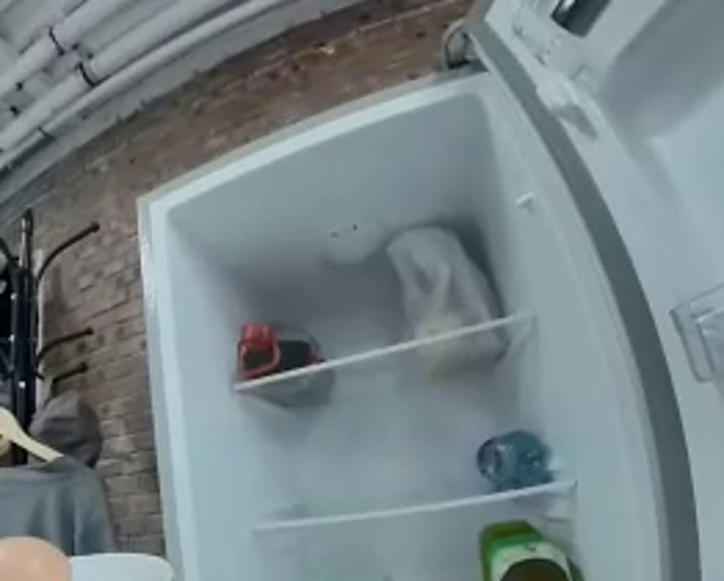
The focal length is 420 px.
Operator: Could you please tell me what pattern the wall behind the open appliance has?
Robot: The wall has a pattern of reddish-brown bricks laid in rows.
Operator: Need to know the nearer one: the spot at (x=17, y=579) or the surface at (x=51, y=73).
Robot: the spot at (x=17, y=579)
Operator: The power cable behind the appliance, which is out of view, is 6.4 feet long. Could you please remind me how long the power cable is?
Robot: 6.4 feet
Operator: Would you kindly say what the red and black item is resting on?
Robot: It is resting on the upper shelf inside an open white refrigerator.
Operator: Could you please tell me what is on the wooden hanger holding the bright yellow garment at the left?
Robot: The garment by the wooden hanger is actually grey, not bright yellow.
